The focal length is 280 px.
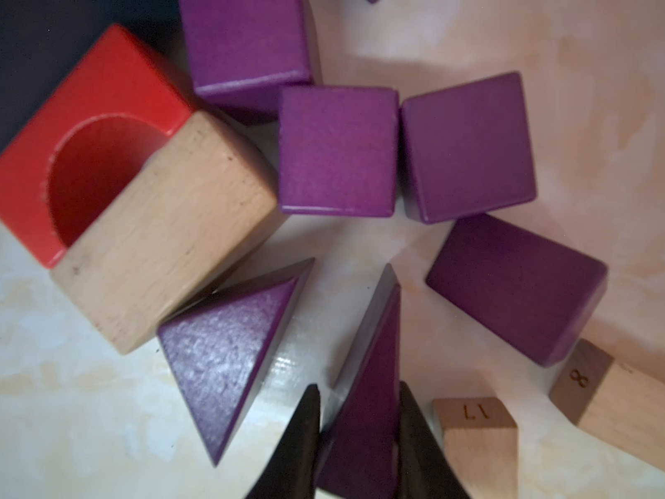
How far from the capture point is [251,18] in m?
0.07

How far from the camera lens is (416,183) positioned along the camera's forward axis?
69 millimetres

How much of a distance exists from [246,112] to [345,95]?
0.04 m

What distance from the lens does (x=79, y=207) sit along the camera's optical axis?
0.09m

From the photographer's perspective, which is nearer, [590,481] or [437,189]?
[437,189]

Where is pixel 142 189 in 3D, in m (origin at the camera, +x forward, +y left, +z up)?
(0.074, 0.048, 0.014)

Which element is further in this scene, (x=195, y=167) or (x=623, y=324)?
(x=623, y=324)

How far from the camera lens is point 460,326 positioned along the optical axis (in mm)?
99

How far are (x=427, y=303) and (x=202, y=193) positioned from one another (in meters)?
0.08

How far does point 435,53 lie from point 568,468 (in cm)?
15.1

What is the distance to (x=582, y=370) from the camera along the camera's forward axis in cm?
9.1

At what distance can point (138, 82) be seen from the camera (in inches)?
2.84

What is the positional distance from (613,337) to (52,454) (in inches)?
8.62

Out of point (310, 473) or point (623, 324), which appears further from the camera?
point (623, 324)

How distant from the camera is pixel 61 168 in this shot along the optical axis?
8.0cm

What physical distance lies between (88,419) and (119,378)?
0.82 inches

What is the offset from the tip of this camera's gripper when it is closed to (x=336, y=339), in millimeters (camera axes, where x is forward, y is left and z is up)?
(8, 6, 17)

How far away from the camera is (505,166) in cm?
6.6

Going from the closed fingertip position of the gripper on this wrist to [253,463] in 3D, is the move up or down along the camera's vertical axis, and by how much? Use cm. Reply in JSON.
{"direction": "down", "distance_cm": 3.0}

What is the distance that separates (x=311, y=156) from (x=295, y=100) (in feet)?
0.04

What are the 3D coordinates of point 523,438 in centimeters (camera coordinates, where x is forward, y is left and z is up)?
(10.2, -7.3, -6.7)

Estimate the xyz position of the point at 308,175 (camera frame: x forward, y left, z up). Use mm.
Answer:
(69, 6, 17)

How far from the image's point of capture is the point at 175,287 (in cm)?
7.7

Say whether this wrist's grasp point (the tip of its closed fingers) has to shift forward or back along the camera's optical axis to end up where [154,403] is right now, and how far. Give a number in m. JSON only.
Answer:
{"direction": "forward", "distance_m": 0.019}

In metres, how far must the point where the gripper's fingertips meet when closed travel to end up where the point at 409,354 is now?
0.03
